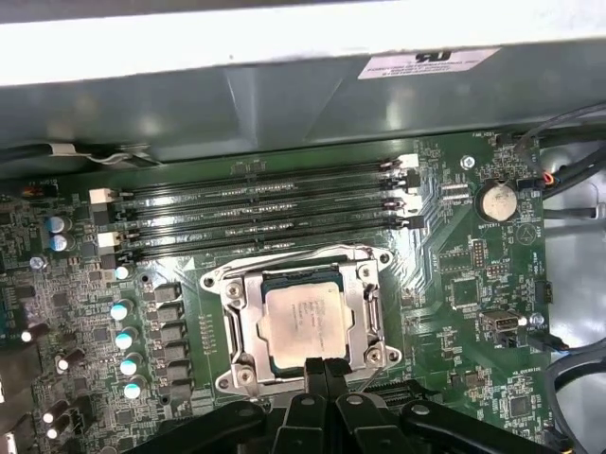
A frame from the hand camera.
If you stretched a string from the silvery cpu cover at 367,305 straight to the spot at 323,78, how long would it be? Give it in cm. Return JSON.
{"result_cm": 13.6}
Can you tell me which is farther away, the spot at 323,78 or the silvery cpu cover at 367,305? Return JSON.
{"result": "silvery cpu cover at 367,305"}
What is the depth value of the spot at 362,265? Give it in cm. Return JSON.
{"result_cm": 19.9}
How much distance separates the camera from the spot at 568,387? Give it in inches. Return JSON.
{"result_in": 9.4}
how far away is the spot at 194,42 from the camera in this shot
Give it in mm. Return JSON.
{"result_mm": 45}
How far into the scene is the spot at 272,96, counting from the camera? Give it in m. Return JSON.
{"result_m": 0.103}
